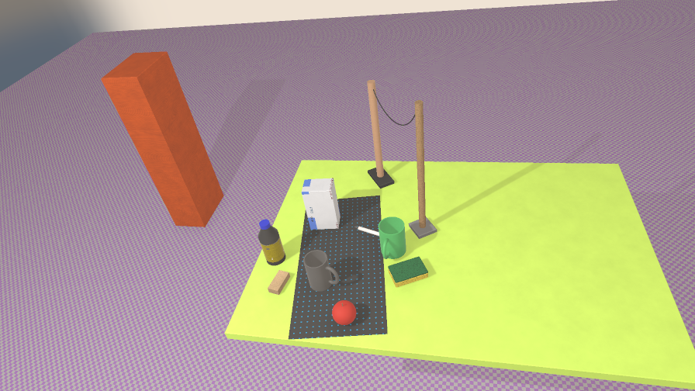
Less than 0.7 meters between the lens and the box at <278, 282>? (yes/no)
no
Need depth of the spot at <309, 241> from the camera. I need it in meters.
Somewhere near 1.4 meters.
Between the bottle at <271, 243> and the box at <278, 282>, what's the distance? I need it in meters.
~0.1 meters
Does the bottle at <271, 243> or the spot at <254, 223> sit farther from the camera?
the spot at <254, 223>
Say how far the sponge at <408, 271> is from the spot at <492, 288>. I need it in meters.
roughly 0.2 meters
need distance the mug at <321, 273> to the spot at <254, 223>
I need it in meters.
Roughly 1.6 meters in a straight line.
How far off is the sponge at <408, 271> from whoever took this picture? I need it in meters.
Somewhere near 1.3 meters.
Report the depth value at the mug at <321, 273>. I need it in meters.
The camera is 1.2 meters from the mug at <321, 273>.
